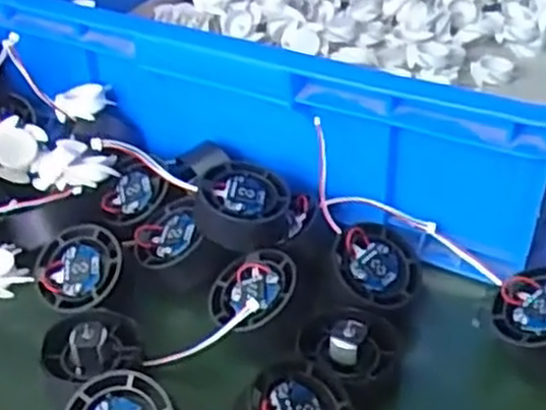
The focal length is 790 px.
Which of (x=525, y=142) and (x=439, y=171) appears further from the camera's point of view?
(x=439, y=171)

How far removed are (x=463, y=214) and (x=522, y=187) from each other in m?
0.044

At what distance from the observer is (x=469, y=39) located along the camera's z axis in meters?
0.698

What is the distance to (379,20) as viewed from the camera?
28.34 inches

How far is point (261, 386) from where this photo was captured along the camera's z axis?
1.194 ft

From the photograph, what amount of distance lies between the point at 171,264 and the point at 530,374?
0.206 metres

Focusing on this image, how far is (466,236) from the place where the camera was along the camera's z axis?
18.26 inches

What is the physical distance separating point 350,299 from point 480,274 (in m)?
0.086

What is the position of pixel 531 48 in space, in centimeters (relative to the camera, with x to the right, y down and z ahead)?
(22.4, -13.6, 69.1)

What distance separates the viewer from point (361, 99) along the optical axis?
0.442 meters

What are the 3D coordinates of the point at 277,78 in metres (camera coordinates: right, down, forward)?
(0.002, -0.072, 0.448)

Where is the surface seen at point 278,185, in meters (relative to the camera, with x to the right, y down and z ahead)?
(0.003, -0.011, 0.463)

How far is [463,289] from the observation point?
0.465 metres

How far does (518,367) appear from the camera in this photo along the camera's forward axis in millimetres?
422

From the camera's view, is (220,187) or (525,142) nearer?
(525,142)

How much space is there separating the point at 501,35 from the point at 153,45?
353mm

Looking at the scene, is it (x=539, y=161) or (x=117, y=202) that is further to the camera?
(x=117, y=202)

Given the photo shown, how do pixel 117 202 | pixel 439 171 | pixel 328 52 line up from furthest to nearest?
1. pixel 328 52
2. pixel 117 202
3. pixel 439 171

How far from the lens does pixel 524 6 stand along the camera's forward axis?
71.5 cm

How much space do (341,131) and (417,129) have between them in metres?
0.044

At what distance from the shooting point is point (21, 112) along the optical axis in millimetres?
562

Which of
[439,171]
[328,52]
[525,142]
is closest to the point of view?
[525,142]

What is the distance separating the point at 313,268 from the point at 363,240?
3.5cm
